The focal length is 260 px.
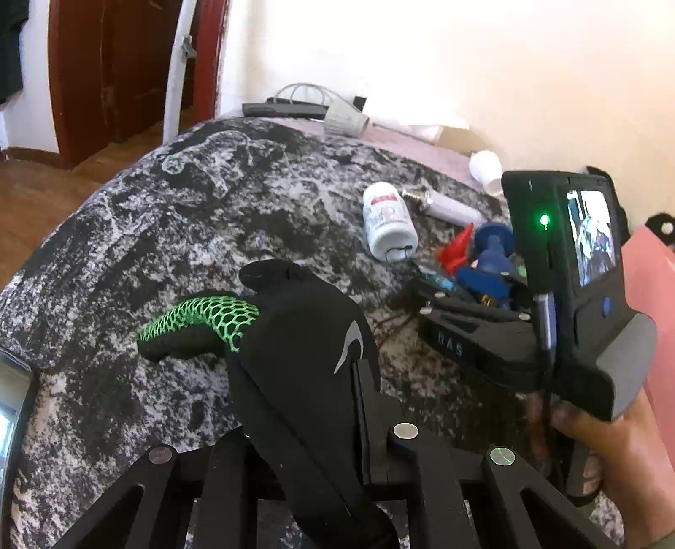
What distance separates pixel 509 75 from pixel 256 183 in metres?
0.592

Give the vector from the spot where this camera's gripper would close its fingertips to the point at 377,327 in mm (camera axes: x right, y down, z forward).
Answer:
(32, -3, 61)

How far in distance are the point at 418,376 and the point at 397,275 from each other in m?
0.089

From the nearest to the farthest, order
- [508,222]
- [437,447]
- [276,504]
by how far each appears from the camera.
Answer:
[437,447] < [276,504] < [508,222]

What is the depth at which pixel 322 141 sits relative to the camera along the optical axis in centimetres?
39.6

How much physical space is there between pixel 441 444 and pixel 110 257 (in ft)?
0.814

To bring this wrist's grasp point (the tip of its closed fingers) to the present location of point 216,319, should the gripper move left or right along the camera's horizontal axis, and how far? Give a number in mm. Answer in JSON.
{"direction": "left", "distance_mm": 40}

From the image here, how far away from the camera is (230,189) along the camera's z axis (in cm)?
26.4

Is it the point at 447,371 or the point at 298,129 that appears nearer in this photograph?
the point at 447,371

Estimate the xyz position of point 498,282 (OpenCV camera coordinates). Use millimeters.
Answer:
(127, 0, 188)

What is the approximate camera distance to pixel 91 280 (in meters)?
0.157

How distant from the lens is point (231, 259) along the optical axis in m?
0.203

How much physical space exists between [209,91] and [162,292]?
71.4 cm

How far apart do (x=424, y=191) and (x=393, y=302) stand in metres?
0.218

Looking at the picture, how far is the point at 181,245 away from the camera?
201mm

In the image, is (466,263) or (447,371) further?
(466,263)

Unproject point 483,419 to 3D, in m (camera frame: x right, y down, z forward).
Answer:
(0.107, 0.096, 0.159)

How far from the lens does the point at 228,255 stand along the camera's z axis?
8.03 inches

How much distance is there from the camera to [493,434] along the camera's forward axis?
0.152 metres

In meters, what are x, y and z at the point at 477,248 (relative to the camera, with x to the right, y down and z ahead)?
(0.160, -0.038, 0.277)

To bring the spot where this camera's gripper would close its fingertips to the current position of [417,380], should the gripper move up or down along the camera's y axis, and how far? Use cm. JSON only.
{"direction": "down", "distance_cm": 3.0}

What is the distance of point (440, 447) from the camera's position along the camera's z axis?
6.4 cm

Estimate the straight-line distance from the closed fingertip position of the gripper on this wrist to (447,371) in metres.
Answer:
0.100

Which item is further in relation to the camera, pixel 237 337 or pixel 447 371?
pixel 447 371

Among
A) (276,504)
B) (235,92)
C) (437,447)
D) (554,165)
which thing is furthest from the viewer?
(235,92)

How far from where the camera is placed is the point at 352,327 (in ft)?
0.361

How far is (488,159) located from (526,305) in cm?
34.1
